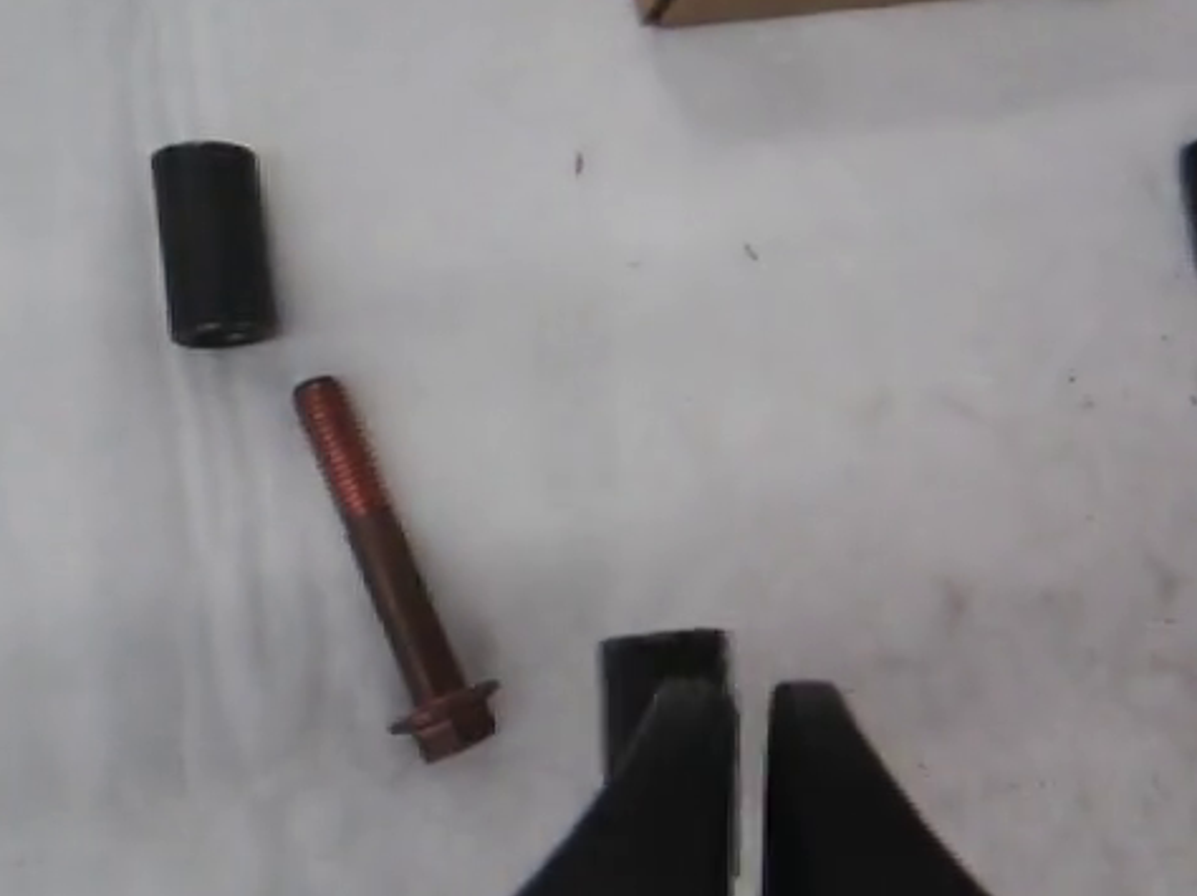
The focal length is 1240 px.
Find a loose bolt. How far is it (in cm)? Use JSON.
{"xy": [397, 571], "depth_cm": 22.9}
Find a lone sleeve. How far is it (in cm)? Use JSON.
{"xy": [213, 241], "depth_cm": 21.8}
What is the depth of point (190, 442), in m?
0.227
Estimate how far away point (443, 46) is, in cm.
25.2
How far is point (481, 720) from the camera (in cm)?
23.0
